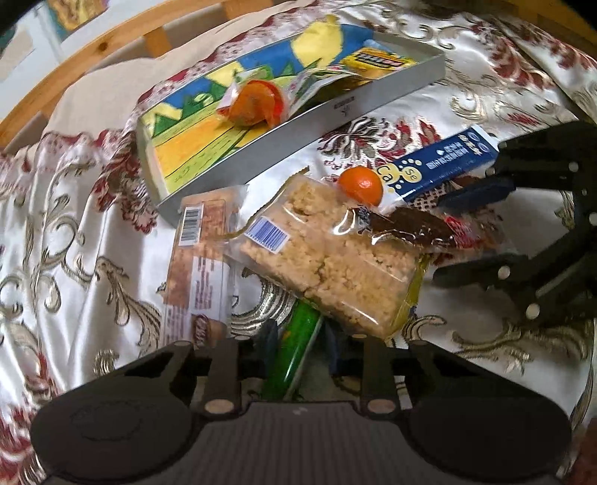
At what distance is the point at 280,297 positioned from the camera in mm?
160

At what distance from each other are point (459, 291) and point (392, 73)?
20.6 cm

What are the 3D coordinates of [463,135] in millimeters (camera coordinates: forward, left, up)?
(211, -154, 117)

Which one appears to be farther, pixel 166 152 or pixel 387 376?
pixel 166 152

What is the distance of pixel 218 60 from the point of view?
37.2cm

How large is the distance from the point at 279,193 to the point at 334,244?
0.049 meters

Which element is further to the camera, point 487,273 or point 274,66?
point 274,66

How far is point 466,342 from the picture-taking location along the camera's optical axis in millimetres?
120

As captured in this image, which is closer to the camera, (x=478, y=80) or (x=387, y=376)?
(x=387, y=376)

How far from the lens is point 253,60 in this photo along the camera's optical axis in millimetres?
343

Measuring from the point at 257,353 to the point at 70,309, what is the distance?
163 millimetres

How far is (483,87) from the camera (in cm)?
24.3

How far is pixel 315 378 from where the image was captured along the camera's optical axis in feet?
0.455

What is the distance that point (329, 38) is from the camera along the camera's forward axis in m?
0.337

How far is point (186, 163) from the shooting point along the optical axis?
10.53 inches

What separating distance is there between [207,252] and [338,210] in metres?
0.080

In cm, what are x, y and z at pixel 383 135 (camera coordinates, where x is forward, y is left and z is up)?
(21.9, -7.3, 10.9)

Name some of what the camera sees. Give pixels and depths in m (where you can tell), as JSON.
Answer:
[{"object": "brown bar packet", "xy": [198, 269], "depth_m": 0.149}, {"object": "green stick packet", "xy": [299, 347], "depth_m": 0.136}, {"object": "orange-wrapped snack", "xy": [258, 103], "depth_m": 0.231}, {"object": "yellow packet", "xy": [377, 60], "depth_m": 0.271}, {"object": "grey tray", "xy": [358, 108], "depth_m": 0.224}, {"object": "clear rice-crisp packet", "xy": [328, 269]}]
